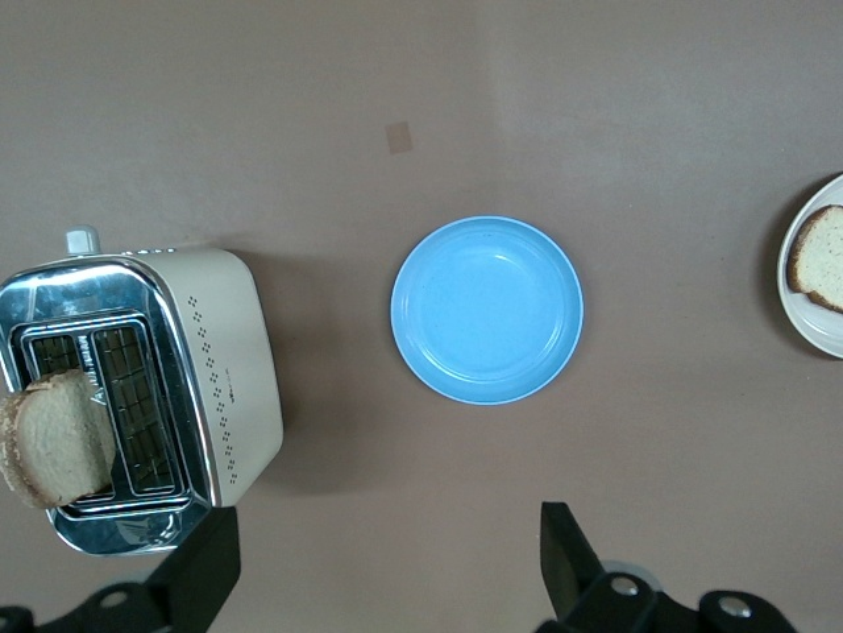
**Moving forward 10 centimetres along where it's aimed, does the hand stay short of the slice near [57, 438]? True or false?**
true

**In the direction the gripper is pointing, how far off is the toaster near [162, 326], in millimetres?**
About 229 millimetres along the axis.

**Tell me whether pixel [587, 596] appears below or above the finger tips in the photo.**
In the photo, pixel [587, 596] is below the finger tips.

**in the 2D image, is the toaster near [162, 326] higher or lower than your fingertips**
In the 2D image, the toaster near [162, 326] appears higher than the fingertips.

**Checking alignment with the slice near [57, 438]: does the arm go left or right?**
The answer is left.

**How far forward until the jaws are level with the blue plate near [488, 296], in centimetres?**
Approx. 38.6 centimetres.

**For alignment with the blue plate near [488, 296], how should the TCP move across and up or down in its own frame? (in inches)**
The gripper should go 3.0 inches right and 2.2 inches up.

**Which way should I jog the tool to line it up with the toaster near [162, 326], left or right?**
For the toaster near [162, 326], it's left.

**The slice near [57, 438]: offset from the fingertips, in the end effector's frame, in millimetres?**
Measured from the fingertips in the end effector's frame, the slice near [57, 438] lies 274 millimetres left, 47 millimetres down and 221 millimetres forward.

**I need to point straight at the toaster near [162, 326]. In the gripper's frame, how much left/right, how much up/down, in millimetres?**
The alignment correction needed for the toaster near [162, 326] in the tool frame is 192 millimetres left and 39 millimetres up.

